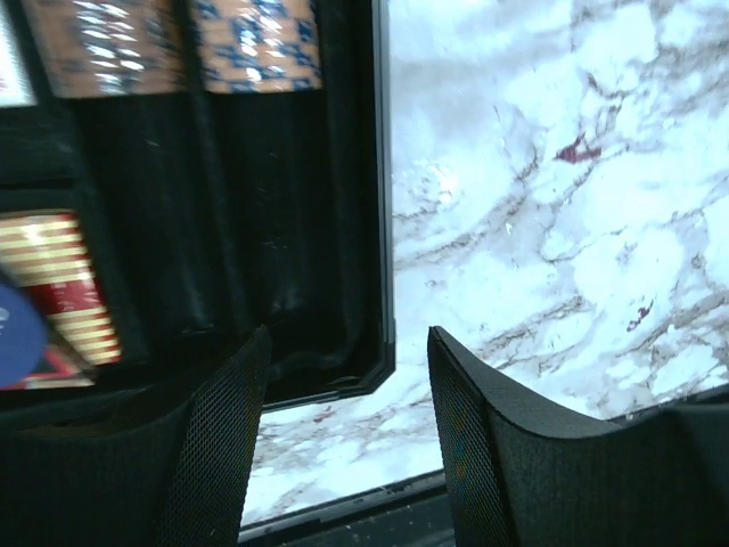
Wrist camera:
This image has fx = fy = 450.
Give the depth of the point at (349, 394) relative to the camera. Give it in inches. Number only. 7.8
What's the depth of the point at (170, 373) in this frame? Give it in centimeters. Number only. 19.3
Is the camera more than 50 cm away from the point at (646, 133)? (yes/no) No.
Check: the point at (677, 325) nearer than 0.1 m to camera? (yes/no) No.
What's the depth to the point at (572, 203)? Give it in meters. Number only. 0.245
